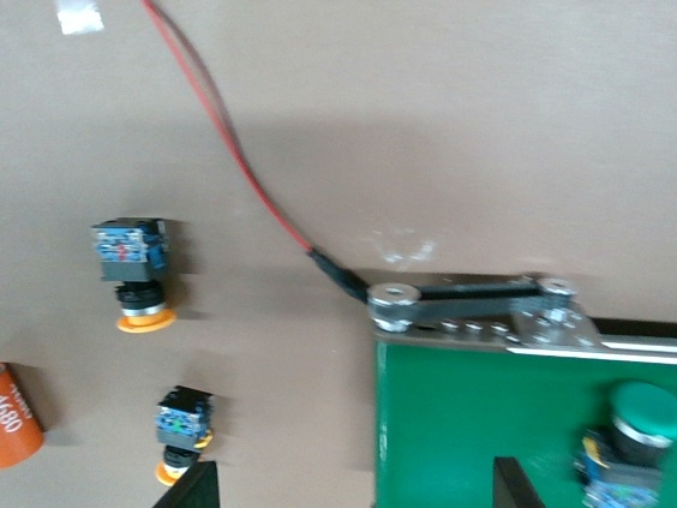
Is the gripper to the left of the green-capped button seen at (643, 405) in the image? (yes/no) -> yes
How much farther forward along the gripper's pointing direction is the green-capped button seen at (643, 405) than the fingertips? Reply in plain English. -> Close to 10cm.
Along the approach direction, how far is the orange cylinder seen at (19, 429) past the fingertips? Reply in plain English. -> Approx. 22cm.
